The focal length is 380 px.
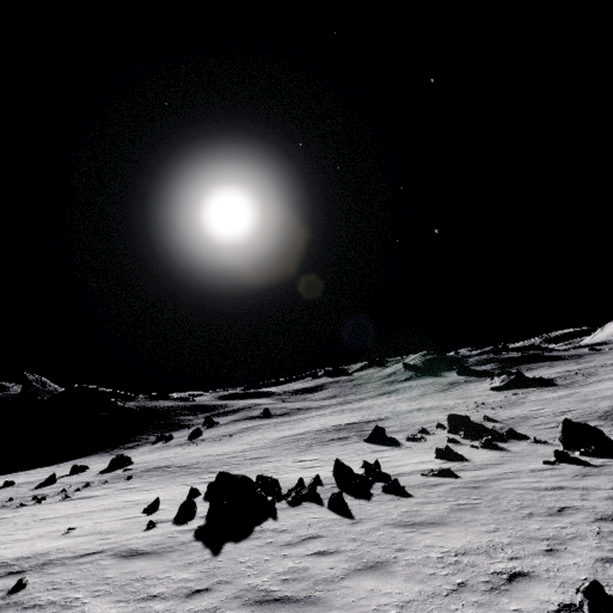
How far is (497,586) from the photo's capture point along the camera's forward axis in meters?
5.25

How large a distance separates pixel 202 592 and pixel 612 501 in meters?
9.31

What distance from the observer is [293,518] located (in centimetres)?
985

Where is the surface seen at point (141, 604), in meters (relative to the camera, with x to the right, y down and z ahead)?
(-2.39, 4.40, 5.75)

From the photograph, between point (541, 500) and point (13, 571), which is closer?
point (13, 571)

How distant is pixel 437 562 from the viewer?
6259 mm

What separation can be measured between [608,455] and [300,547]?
43.2ft

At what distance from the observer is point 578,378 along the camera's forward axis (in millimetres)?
47740

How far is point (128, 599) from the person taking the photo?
5.95 metres

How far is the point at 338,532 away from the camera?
834 cm

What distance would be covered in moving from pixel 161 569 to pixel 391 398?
66.2 meters

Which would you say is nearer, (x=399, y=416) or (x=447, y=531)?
(x=447, y=531)

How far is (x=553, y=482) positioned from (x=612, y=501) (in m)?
2.47

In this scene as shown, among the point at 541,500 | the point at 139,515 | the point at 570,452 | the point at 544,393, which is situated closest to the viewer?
the point at 541,500

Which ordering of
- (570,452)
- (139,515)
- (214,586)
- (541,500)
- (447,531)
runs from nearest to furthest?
(214,586)
(447,531)
(541,500)
(139,515)
(570,452)

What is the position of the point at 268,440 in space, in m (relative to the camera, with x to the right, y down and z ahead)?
(-3.67, 13.69, 38.54)

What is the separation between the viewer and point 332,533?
326 inches

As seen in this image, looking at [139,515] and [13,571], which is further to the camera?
[139,515]

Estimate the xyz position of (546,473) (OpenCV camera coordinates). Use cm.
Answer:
(809, 571, 1227)

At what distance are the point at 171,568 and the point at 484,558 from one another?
5530 millimetres

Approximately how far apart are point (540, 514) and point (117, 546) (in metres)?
9.59

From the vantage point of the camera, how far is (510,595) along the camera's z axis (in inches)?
195
